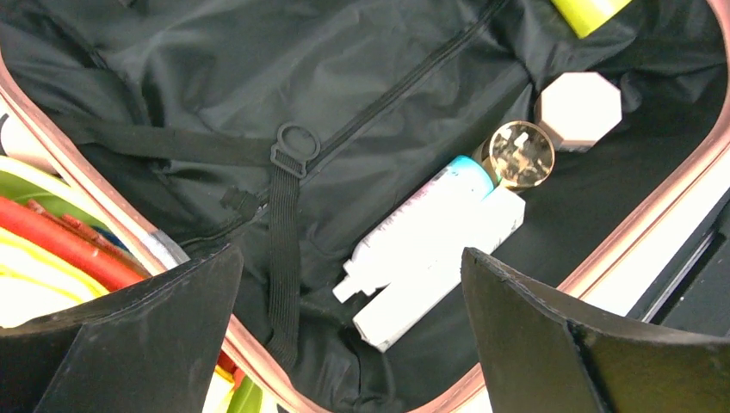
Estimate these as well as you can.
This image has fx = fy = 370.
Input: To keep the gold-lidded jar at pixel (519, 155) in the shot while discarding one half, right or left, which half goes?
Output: left
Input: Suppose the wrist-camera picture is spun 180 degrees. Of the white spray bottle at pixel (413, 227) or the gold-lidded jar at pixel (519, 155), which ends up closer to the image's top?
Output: the white spray bottle
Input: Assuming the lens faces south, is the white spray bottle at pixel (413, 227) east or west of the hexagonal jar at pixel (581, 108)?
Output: east
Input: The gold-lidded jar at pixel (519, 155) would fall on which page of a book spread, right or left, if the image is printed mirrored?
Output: left
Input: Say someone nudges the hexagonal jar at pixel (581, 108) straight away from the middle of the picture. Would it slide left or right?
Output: right
